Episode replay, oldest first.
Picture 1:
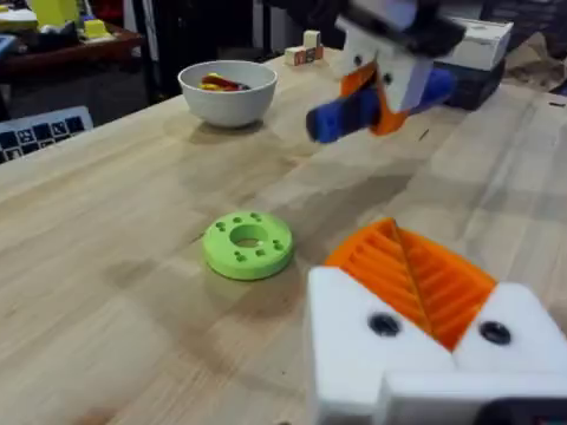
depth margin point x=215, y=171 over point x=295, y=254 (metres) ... 0.133
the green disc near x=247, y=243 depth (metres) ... 0.444
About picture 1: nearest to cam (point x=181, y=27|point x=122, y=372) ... point x=122, y=372
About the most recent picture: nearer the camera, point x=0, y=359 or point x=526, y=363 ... point x=526, y=363
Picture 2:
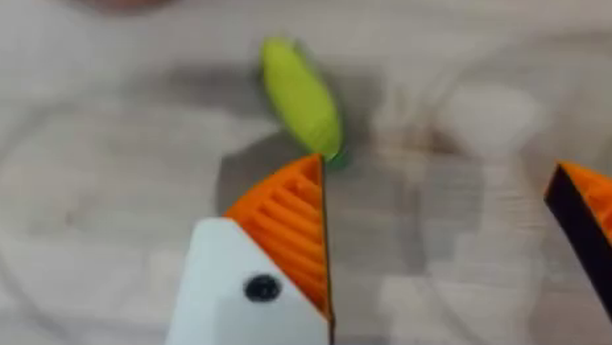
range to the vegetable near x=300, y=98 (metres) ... 0.309
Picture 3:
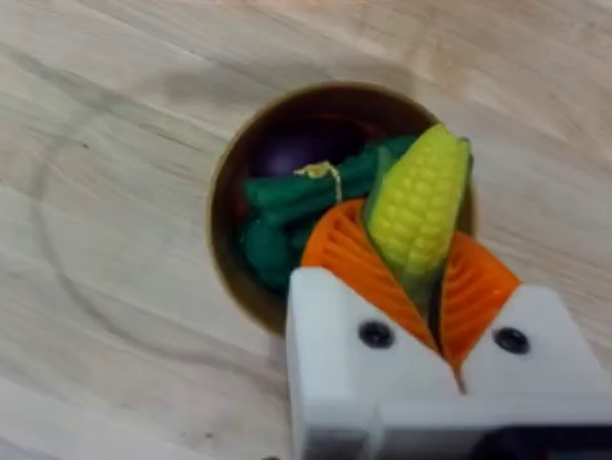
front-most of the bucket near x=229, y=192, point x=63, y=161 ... bucket near x=229, y=192
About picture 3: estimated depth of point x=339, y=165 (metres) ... 0.277
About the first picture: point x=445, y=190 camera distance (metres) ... 0.544
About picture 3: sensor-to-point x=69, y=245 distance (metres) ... 0.341
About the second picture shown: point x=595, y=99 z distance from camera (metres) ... 0.362
